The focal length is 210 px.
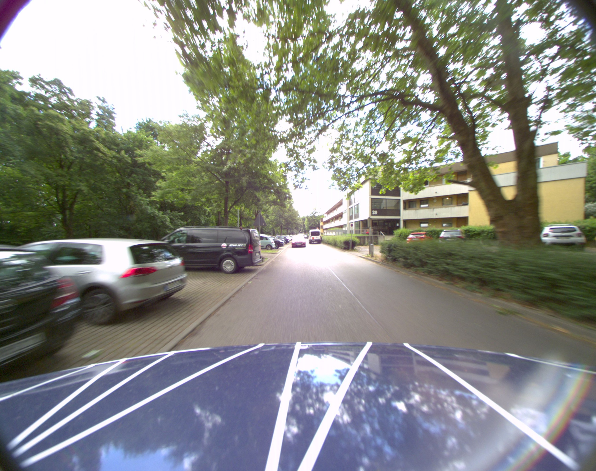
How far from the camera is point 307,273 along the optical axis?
9.12 m

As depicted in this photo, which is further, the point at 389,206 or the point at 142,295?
the point at 389,206

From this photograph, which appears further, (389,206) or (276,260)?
(389,206)

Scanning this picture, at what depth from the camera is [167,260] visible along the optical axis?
453 centimetres

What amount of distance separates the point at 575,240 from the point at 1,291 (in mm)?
23074

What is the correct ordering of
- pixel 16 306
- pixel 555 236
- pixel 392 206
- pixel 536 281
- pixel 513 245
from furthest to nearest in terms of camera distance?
pixel 392 206, pixel 555 236, pixel 513 245, pixel 536 281, pixel 16 306

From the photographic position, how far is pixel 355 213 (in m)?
35.9

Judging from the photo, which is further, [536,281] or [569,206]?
[569,206]

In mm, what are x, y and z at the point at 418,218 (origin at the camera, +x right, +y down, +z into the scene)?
(15785, -2586, 27599)

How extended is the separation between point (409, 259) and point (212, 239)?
7.71 metres

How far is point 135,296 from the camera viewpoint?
3.58 m

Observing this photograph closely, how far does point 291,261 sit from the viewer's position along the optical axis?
1333 centimetres

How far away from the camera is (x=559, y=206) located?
1850 cm

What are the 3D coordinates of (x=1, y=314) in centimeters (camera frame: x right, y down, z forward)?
(-283, 73, 199)

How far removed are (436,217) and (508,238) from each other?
23.5m

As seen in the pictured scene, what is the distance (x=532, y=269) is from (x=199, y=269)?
30.8ft

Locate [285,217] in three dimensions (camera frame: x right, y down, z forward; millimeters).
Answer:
(-2849, -4234, 44574)

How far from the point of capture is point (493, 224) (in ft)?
19.8

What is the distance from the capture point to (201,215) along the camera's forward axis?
22805mm

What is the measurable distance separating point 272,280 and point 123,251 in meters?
4.90

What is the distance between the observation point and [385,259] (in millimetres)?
10405

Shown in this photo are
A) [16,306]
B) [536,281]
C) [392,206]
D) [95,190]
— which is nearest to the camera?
[16,306]

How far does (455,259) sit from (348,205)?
1404 inches
